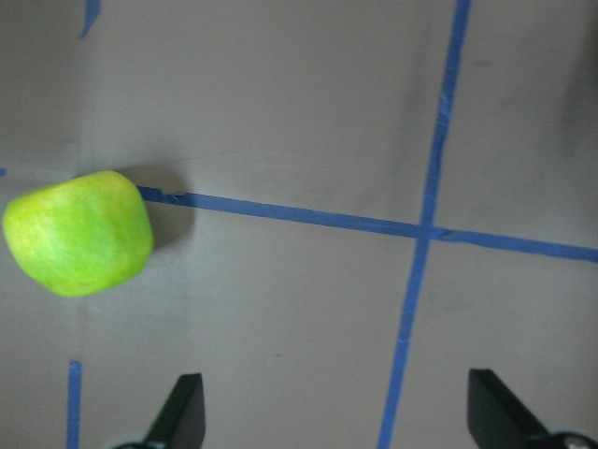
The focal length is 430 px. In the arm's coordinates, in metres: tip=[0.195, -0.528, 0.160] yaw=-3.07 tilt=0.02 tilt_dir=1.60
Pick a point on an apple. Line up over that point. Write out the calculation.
Apple: pixel (78, 234)
Going straight down, the gripper lands at: (317, 273)
Offset right in the picture: about -0.142 m
Offset up in the picture: about 0.042 m
Picture right, in the arm's axes = (cos(yaw), sin(yaw)) = (cos(-3.07), sin(-3.07)) = (-0.997, -0.072)
Picture up, in the arm's axes = (-sin(yaw), cos(yaw)) = (0.072, -0.997)
Move = offset right * picture right + offset up * picture up = -0.142 * (-0.997, -0.072) + 0.042 * (0.072, -0.997) = (0.145, -0.032) m
Goal = tip + move = (0.195, -0.528) + (0.145, -0.032) = (0.340, -0.560) m
Distance to move = sqrt(0.145^2 + (-0.032)^2) = 0.148 m
Already lined up (within 0.02 m)? 0.148 >= 0.02, so no
